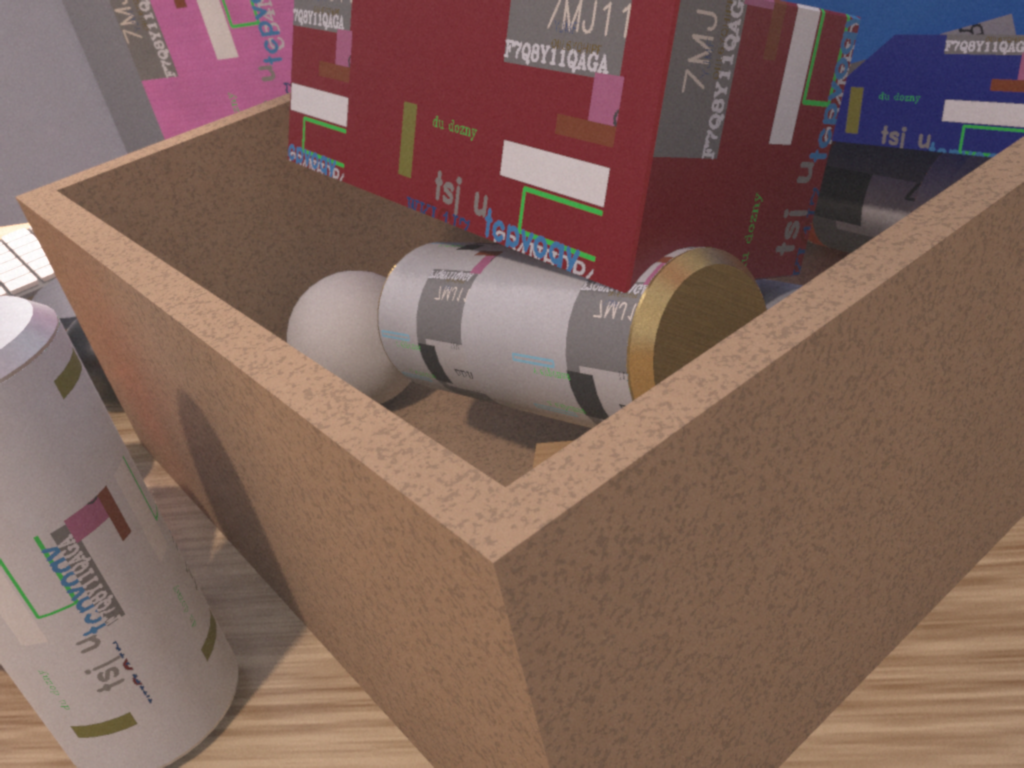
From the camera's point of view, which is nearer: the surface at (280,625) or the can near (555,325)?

The can near (555,325)

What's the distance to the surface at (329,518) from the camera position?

21.1 cm

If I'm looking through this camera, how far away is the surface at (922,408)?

21.9 cm

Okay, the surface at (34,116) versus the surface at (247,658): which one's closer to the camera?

The surface at (247,658)

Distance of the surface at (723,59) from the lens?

22.5 cm

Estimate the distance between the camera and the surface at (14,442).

21.0 cm

